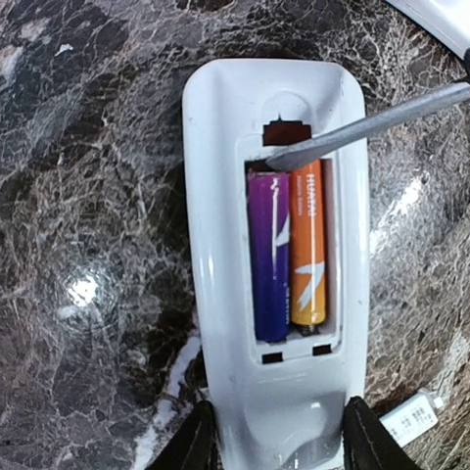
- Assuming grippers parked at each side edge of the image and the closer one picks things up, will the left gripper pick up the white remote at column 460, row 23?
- No
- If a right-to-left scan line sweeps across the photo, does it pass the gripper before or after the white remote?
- After
